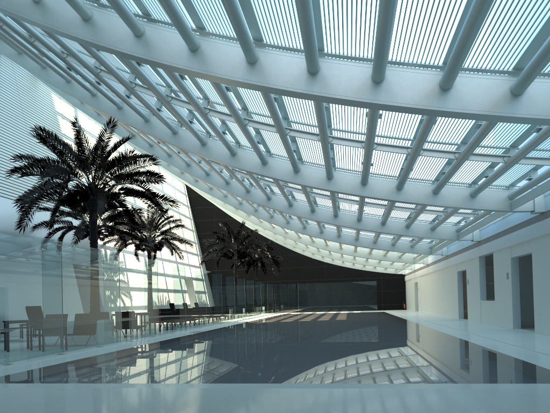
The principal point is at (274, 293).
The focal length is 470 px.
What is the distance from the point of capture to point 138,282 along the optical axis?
1523 cm

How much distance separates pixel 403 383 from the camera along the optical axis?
20.1 ft

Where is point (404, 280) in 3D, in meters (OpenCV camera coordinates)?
(11.78, -1.21, 42.70)

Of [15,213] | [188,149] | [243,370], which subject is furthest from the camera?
[15,213]

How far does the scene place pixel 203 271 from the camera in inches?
870

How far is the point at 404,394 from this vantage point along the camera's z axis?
5.23 metres

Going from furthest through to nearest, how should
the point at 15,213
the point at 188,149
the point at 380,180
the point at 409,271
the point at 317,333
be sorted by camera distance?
1. the point at 409,271
2. the point at 15,213
3. the point at 317,333
4. the point at 188,149
5. the point at 380,180

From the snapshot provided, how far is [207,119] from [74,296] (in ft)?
17.7

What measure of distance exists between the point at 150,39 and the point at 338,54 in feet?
9.74

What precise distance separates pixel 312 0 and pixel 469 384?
520 cm

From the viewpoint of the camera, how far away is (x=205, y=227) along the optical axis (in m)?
45.7

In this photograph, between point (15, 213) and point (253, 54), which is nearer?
point (253, 54)

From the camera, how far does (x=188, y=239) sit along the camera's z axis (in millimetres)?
42660

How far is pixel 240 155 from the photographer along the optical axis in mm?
13441

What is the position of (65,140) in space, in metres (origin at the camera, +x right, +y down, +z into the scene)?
(-11.38, -8.32, 25.48)

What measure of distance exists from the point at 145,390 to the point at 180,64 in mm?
4964

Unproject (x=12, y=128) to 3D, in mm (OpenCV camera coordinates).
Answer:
(-11836, -7432, 21123)

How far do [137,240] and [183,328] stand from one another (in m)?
5.38

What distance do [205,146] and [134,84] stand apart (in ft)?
10.1

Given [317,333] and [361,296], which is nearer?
[317,333]

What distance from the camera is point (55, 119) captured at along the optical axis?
81.9 feet

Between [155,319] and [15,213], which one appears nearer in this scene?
[155,319]

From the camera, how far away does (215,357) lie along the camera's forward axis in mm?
9593
